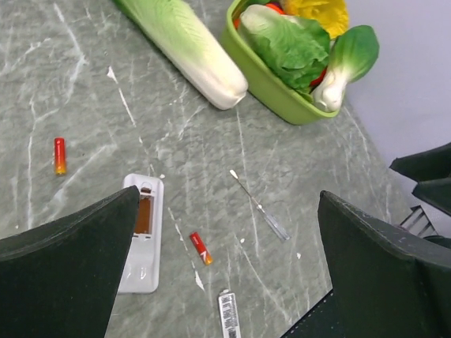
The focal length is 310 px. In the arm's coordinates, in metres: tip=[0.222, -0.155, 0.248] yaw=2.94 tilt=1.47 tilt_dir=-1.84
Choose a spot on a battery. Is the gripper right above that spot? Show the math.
Battery: pixel (197, 242)
Going straight down, the gripper lands at: (104, 279)
Offset right in the picture ≈ 0.098 m
Offset up in the picture ≈ 0.056 m
Picture right, in the arm's axes = (cos(yaw), sin(yaw)) = (cos(2.94), sin(2.94)) = (-0.980, 0.200)
Picture up, in the arm's axes = (-sin(yaw), cos(yaw)) = (-0.200, -0.980)
Move = offset right · picture right + offset up · picture up = 0.098 · (-0.980, 0.200) + 0.056 · (-0.200, -0.980) = (-0.107, -0.035) m
Goal = tip + move = (0.222, -0.155) + (-0.107, -0.035) = (0.115, -0.190) m
Distance to move = √((-0.107)² + (-0.035)²) = 0.113 m
Lined up (within 0.02 m)? 0.113 ≥ 0.02, so no
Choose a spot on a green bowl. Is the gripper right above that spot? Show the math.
Green bowl: pixel (268, 88)
Going straight down, the gripper lands at: (104, 279)
Offset right in the picture ≈ 0.184 m
Offset up in the picture ≈ 0.335 m
Picture right, in the arm's axes = (cos(yaw), sin(yaw)) = (cos(2.94), sin(2.94)) = (-0.980, 0.200)
Picture up, in the arm's axes = (-sin(yaw), cos(yaw)) = (-0.200, -0.980)
Move = offset right · picture right + offset up · picture up = 0.184 · (-0.980, 0.200) + 0.335 · (-0.200, -0.980) = (-0.247, -0.292) m
Goal = tip + move = (0.222, -0.155) + (-0.247, -0.292) = (-0.025, -0.447) m
Distance to move = √((-0.247)² + (-0.292)²) = 0.382 m
Lined up (within 0.02 m)? 0.382 ≥ 0.02, so no
